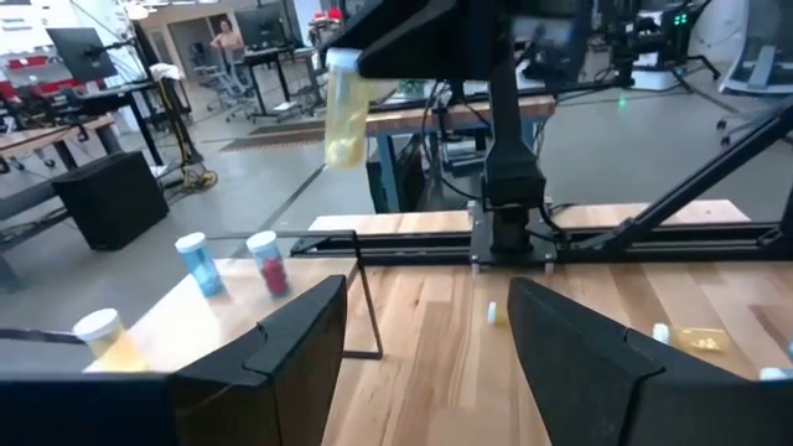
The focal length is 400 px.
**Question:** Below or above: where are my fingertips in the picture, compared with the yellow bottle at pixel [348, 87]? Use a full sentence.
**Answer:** The fingertips appear below the yellow bottle at pixel [348, 87] in the picture.

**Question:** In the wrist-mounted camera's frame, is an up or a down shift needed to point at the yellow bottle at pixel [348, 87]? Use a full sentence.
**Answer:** Aiming the end effector at the yellow bottle at pixel [348, 87] requires, in the camera image, a move up.

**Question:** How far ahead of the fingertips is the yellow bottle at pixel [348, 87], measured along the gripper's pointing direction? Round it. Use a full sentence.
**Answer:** The approach-axis offset between the TCP and the yellow bottle at pixel [348, 87] is 10 centimetres.

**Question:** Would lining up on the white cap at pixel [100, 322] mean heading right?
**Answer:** nope

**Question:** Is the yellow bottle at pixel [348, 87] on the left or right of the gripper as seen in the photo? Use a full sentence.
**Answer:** Horizontally, the yellow bottle at pixel [348, 87] is offset from the gripper to the left.

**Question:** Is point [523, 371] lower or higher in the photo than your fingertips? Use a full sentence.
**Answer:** In the photo, point [523, 371] appears lower than the fingertips.

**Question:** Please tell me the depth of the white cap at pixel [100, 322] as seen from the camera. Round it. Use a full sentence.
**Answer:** Seen from the camera, the white cap at pixel [100, 322] lies at a depth of 29 centimetres.

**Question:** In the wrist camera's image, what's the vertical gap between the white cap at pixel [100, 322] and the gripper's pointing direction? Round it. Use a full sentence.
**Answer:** The up/down move of the end effector in its own frame that lines it up with the white cap at pixel [100, 322] is 11 centimetres down.

